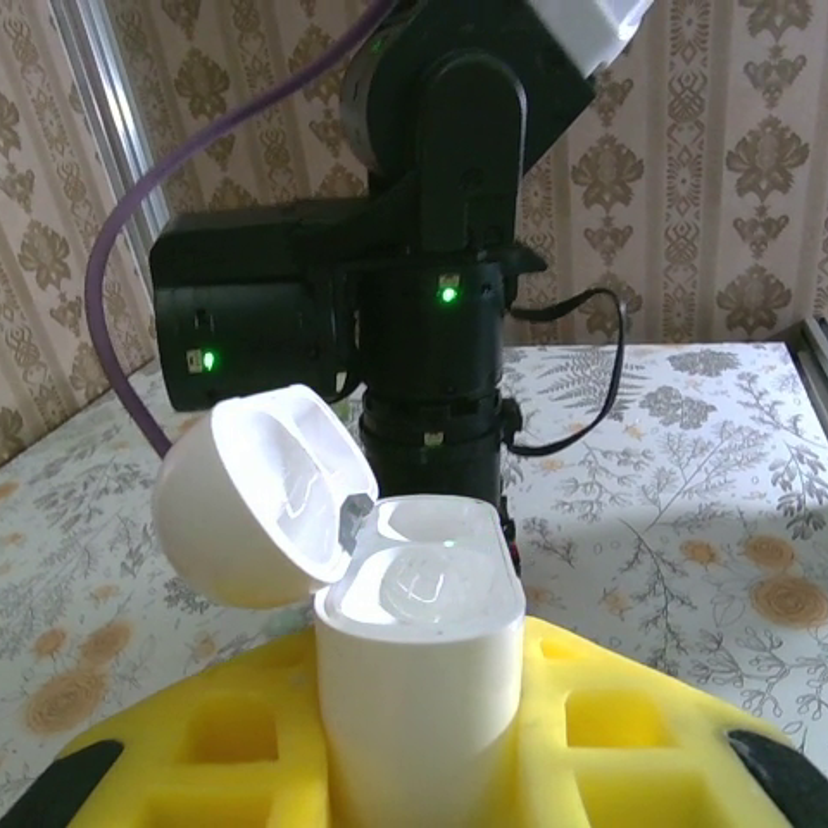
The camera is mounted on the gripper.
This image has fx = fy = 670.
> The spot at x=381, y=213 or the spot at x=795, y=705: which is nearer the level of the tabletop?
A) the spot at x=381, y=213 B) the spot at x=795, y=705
B
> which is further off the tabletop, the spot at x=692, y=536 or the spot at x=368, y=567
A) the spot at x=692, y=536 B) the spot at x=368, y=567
B
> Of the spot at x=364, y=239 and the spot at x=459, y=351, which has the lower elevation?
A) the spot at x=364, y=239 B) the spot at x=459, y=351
B
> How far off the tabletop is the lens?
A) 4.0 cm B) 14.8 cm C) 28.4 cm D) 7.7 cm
C
